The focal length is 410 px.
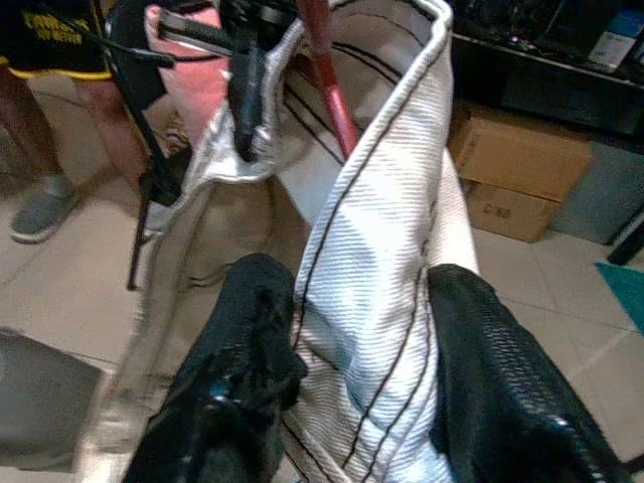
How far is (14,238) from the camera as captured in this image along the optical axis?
104.9 cm

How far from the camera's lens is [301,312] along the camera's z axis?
9.3 cm

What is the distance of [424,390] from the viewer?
7.4 centimetres

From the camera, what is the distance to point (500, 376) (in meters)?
0.066

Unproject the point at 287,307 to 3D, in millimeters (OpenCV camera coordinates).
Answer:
(-7, 14, 79)

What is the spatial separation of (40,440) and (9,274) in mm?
942

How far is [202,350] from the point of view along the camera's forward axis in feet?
0.220

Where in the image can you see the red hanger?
(328, 96)

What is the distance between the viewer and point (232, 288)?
8.0cm

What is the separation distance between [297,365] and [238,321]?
0.013 m

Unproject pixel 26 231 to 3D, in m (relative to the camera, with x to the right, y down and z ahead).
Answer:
(-0.770, -0.013, 1.048)

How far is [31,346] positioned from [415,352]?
1.118 feet

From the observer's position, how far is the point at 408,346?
76 mm

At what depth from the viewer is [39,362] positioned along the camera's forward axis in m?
0.306

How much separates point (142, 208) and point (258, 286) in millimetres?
1034
